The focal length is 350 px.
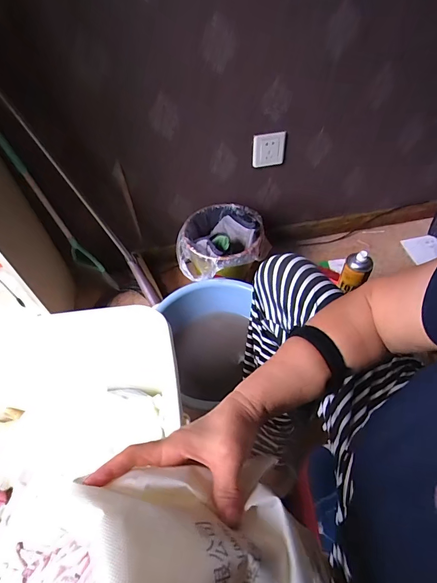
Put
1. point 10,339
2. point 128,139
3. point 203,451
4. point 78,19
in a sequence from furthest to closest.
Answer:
point 128,139
point 10,339
point 78,19
point 203,451

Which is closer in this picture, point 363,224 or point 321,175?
point 321,175

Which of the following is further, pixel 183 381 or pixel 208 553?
pixel 183 381

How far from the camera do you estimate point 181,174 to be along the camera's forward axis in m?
1.045

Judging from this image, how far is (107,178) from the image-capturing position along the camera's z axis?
101.4 centimetres

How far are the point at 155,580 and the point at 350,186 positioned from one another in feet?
3.895

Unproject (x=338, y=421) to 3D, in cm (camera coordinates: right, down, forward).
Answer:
(16.9, 18.3, 48.9)

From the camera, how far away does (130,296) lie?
1120 millimetres

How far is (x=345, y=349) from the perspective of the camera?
370 millimetres

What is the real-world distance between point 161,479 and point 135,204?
941 mm

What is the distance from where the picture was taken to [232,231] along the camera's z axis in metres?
1.024

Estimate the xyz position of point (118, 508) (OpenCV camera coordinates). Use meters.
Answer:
(-0.067, 0.146, 0.229)

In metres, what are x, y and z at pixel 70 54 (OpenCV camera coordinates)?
(-0.313, -0.499, 0.785)

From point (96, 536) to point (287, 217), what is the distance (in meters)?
1.090

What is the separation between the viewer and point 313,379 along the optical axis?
0.352 metres

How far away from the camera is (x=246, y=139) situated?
1.033 m

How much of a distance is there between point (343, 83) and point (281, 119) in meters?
0.179

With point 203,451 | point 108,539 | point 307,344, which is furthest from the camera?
point 307,344

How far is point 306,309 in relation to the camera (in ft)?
1.891

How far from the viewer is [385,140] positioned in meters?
1.066

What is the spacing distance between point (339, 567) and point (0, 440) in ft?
2.413

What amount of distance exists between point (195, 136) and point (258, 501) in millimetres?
873
